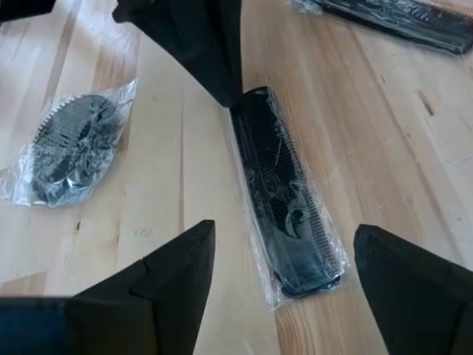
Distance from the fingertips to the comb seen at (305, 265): 40 mm.
